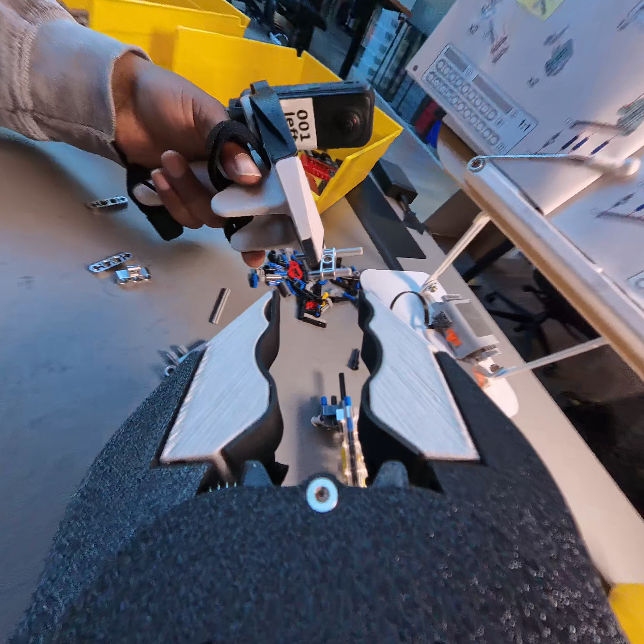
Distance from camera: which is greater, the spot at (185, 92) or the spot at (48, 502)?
the spot at (185, 92)

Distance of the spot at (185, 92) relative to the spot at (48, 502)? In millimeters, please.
about 246 mm

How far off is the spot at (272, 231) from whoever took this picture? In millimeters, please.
about 190 mm

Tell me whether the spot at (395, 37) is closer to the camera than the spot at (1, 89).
no

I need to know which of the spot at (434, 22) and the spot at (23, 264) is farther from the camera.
the spot at (434, 22)

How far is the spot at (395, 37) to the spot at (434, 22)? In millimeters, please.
about 773 mm

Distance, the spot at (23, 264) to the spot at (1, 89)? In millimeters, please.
about 111 mm

